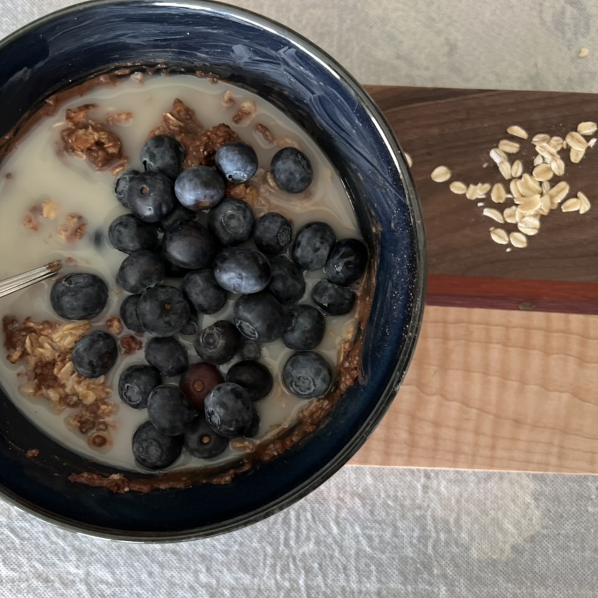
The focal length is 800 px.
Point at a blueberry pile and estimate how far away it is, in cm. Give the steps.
Position in the image: (199, 281)
Opposite edges: (170, 464), (247, 145)
Size in pixels = sqrt((247 - 170)^2 + (464 - 145)^2) = 328 px
Actual size ≈ 9.6 cm
Distance = focal length * actual size / size in pixels = 800 * 9.6 / 328 = 23.4 cm
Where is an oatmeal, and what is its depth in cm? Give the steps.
Position in the image: (162, 296)
Opposite edges: (76, 97), (264, 459)
Size in pixels = sqrt((264 - 76)^2 + (459 - 97)^2) = 408 px
Actual size ≈ 12.4 cm
Distance = focal length * actual size / size in pixels = 800 * 12.4 / 408 = 24.3 cm
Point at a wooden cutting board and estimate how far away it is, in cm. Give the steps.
Position in the image: (507, 299)
Opposite edges: (514, 92), (514, 469)
Size in pixels = 469 - 92 = 377 px
Actual size ≈ 12.4 cm
Distance = focal length * actual size / size in pixels = 800 * 12.4 / 377 = 26.3 cm
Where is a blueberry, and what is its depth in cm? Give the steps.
Position in the image: (241, 270)
Opposite edges: (214, 264), (269, 276)
Size in pixels = sqrt((269 - 214)^2 + (276 - 264)^2) = 56 px
Actual size ≈ 1.6 cm
Distance = focal length * actual size / size in pixels = 800 * 1.6 / 56 = 22.9 cm
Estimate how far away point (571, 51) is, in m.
0.30
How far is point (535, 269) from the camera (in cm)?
26.2
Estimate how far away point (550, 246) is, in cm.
26.4
